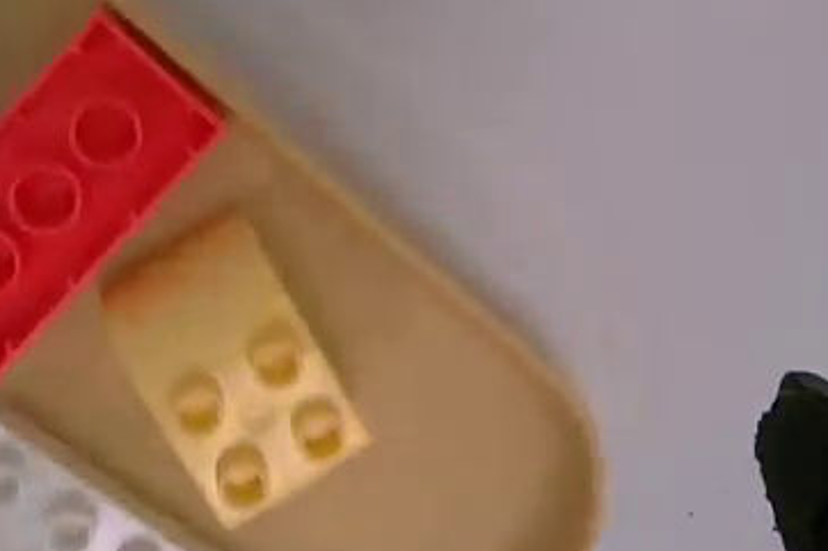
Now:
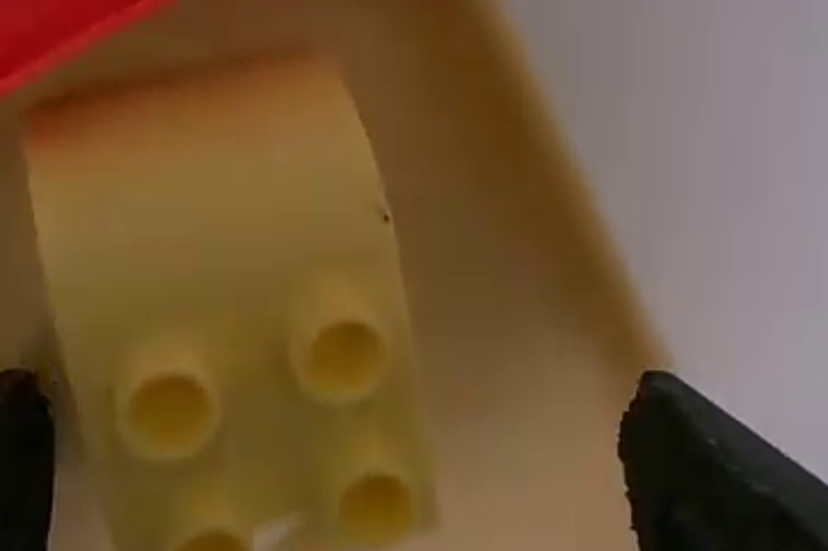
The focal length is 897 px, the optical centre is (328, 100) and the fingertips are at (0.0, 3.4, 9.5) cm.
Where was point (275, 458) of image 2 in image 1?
[270, 428]
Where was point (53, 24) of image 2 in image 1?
[95, 246]
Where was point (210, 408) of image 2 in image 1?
[225, 408]
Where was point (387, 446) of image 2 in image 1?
[325, 409]
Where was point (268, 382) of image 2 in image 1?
[251, 390]
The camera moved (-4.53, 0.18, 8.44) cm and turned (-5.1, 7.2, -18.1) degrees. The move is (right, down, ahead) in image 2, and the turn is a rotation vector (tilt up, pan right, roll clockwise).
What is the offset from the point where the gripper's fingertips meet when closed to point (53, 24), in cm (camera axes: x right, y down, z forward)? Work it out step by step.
Match in image 1: (95, 246)
Lens distortion: small
Without the rotation = (95, 246) rotated by (5.1, -7.2, 18.1) degrees = (-49, 71)
Disparity in x = -49 - 53 = -102 px
Pixels from centre = -49 - 328 = -377 px
Depth = (focal length * move right - pixels from centre * move ahead) / disparity = (897 * (-4.53) - (-377) * 8.44) / (-102) = (-4063.41 - (-3181.88)) / (-102) = -881.53 / (-102) = 8.6 cm
Right of the camera = (x - centre x) * depth / focal length = (53 - 328) * 8.6 / 897 = -2.6 cm
Down from the camera = (y - centre y) * depth / focal length = (24 - 100) * 8.6 / 897 = -0.7 cm
From the fingertips = (right, down, depth) - fingertips = (-2.6, -0.7, 8.6) - (0.0, 3.4, 9.5) = (-2.6, -4.1, -0.9) cm
Between the fingers? no
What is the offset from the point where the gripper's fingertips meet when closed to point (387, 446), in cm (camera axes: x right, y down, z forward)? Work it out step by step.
Match in image 1: (325, 409)
Lens distortion: small
Without the rotation = (325, 409) rotated by (5.1, -7.2, 18.1) degrees = (132, 294)
Disparity in x = 132 - 387 = -255 px
Pixels from centre = 132 - 328 = -196 px
Depth = (focal length * move right - pixels from centre * move ahead) / disparity = (897 * (-4.53) - (-196) * 8.44) / (-255) = (-4063.41 - (-1654.24)) / (-255) = -2409.17 / (-255) = 9.4 cm
Right of the camera = (x - centre x) * depth / focal length = (387 - 328) * 9.4 / 897 = 0.6 cm
Down from the camera = (y - centre y) * depth / focal length = (446 - 100) * 9.4 / 897 = 3.6 cm
From the fingertips = (right, down, depth) - fingertips = (0.6, 3.6, 9.4) - (0.0, 3.4, 9.5) = (0.6, 0.2, -0.1) cm
Between the fingers? yes
